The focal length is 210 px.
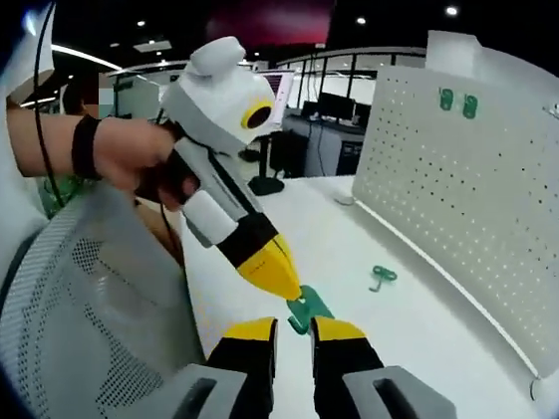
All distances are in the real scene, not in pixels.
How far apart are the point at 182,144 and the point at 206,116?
0.072 feet

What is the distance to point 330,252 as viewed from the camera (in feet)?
1.156

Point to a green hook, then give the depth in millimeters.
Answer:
(381, 275), 304 millimeters

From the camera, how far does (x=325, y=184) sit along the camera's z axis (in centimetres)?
62.0

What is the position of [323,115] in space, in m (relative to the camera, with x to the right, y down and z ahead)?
(0.588, -1.310, 2.682)

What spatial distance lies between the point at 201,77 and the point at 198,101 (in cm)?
2.2

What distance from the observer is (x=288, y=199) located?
1.673 feet

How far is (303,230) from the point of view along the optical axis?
15.84 inches

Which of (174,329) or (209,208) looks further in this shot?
(174,329)

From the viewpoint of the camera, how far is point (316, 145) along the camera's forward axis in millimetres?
2434

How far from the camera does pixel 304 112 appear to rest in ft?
8.949

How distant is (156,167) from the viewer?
5.50 inches

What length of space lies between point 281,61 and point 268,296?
7.080m

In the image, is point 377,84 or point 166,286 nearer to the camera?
point 166,286

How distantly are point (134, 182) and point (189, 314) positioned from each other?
0.179 metres

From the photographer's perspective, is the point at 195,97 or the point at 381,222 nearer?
the point at 195,97

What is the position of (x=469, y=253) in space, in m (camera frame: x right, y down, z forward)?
(0.342, 0.075, 0.258)

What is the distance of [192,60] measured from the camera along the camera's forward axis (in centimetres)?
10.8
